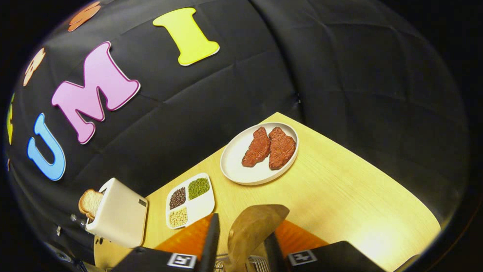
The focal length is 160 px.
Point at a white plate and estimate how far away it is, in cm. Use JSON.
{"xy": [245, 175], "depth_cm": 35.5}
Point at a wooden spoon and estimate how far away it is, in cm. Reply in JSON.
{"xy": [256, 233], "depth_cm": 9.3}
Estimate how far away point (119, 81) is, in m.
0.381
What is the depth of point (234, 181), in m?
0.343
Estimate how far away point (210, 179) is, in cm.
41.5
